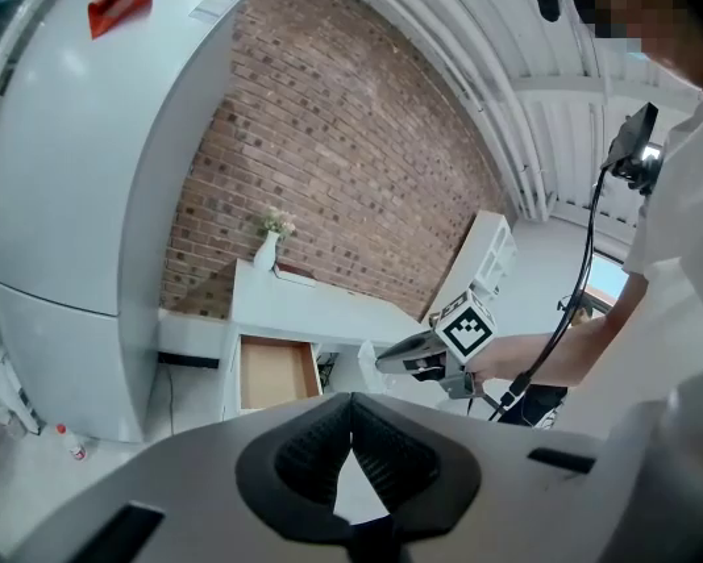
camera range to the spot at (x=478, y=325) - 0.25 m
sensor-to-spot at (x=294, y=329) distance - 0.66 m
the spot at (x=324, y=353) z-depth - 1.52 m
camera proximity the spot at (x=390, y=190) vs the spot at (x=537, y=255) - The spot at (x=390, y=190)
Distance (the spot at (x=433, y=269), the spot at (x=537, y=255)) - 2.06 m
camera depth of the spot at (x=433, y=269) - 2.02 m
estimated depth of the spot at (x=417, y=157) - 1.39 m
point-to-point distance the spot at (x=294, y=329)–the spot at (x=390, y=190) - 1.22 m
